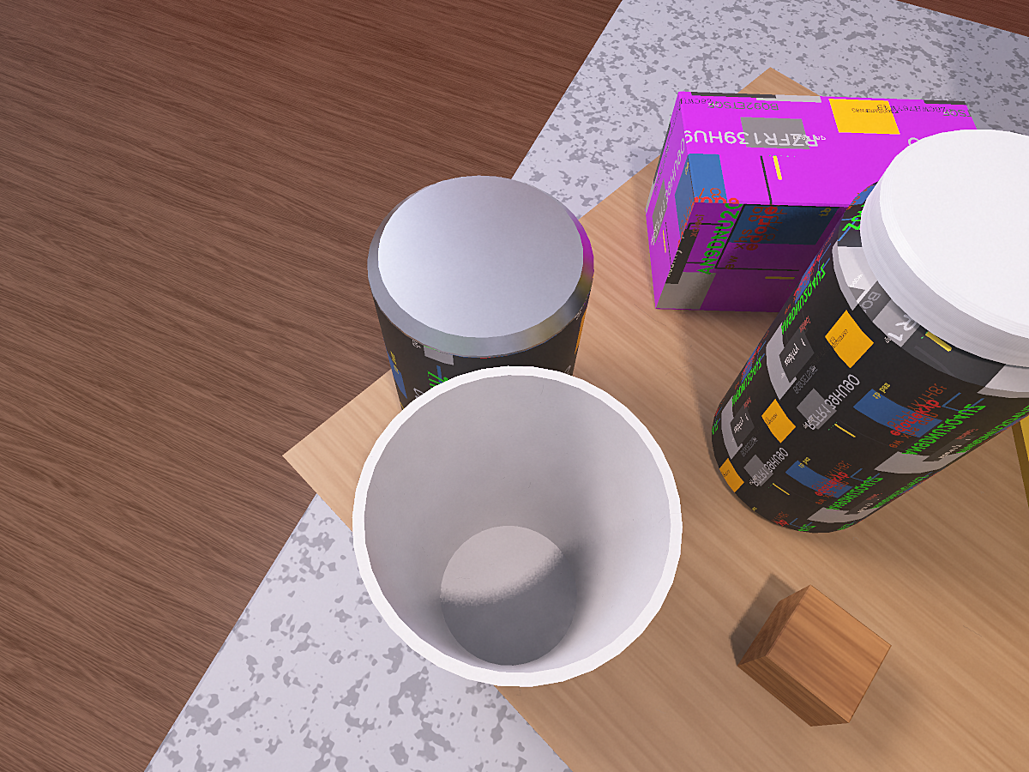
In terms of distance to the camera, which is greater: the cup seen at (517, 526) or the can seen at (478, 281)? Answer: the cup
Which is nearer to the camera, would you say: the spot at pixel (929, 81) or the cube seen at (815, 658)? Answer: the cube seen at (815, 658)
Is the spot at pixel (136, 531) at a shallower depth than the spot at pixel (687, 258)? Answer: nope
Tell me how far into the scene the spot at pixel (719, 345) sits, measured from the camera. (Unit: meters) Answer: 0.337m
